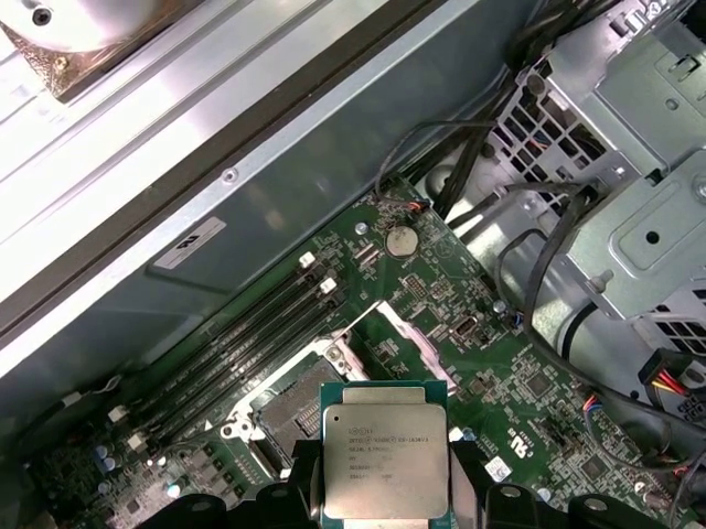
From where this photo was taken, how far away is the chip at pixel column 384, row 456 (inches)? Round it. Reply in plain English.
The camera is 6 inches from the chip at pixel column 384, row 456.

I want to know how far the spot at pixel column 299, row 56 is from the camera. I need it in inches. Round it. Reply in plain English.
13 inches.

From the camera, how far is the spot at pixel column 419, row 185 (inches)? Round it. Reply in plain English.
12 inches from the camera.

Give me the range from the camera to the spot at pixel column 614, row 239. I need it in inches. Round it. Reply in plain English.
It's about 8 inches away.

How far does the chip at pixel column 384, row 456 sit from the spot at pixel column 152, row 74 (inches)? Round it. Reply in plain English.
I'd say 12 inches.

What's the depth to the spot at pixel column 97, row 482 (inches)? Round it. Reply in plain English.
Estimated at 11 inches.

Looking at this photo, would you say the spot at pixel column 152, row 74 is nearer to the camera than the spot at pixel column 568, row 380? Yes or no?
No.

